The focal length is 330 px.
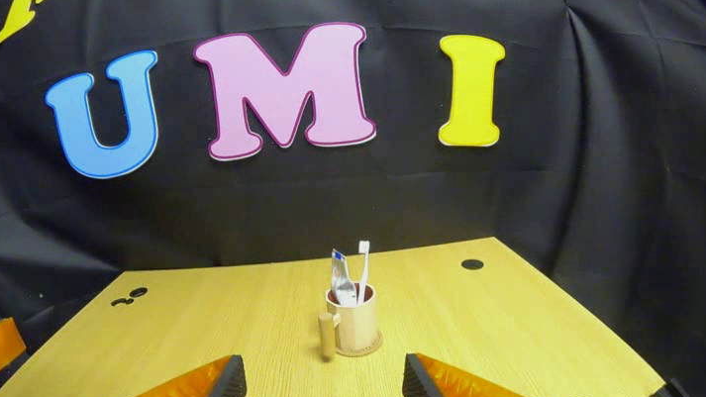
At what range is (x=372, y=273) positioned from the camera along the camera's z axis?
724 mm

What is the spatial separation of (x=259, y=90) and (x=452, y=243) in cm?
66.5

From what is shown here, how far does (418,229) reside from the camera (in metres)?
0.827

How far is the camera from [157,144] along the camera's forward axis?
0.608 metres

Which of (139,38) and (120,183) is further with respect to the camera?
(120,183)

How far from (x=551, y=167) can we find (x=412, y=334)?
0.693 metres

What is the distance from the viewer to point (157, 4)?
486 mm

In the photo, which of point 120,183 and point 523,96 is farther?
point 523,96

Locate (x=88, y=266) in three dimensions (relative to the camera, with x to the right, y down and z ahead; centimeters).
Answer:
(-76.9, 21.6, 67.8)

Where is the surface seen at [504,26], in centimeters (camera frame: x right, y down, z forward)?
(41.3, -51.3, 65.0)

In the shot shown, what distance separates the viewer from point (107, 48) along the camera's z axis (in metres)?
0.488

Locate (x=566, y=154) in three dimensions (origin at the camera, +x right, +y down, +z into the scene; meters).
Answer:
(0.634, -0.156, 0.778)

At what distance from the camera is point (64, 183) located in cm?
57.6

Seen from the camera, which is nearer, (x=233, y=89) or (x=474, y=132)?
(x=233, y=89)

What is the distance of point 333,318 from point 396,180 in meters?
0.433

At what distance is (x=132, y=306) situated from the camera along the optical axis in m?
0.572

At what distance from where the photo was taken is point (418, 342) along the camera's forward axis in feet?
1.526

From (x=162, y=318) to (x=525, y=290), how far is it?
776 mm

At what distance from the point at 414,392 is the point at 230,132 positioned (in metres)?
0.646

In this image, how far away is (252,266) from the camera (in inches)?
31.20

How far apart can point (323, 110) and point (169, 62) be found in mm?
362
